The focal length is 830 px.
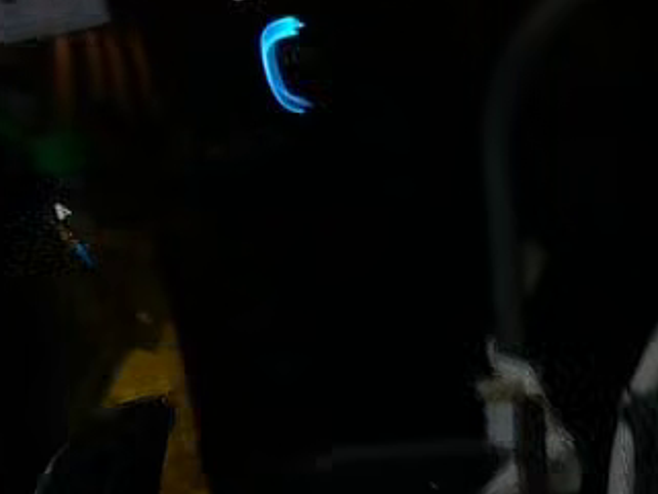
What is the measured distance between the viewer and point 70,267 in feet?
1.305

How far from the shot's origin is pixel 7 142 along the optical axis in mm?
404

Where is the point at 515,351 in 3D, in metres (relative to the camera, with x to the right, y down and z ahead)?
(0.089, 0.049, 0.392)

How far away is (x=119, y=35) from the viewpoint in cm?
44.1

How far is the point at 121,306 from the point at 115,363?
32mm

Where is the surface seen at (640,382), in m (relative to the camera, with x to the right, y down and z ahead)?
(0.123, 0.053, 0.321)

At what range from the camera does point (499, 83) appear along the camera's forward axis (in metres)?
0.364

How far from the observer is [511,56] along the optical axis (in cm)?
35.7

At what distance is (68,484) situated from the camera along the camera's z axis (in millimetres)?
80

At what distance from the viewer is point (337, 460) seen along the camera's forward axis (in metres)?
0.479

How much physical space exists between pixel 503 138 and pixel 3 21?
0.270 metres

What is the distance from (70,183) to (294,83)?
0.126m

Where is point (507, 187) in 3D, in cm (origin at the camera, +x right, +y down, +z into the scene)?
(8.1, -2.7, 37.7)

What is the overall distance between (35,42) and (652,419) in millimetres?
417

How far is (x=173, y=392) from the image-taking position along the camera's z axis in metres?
0.412

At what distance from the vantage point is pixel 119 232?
1.313 feet
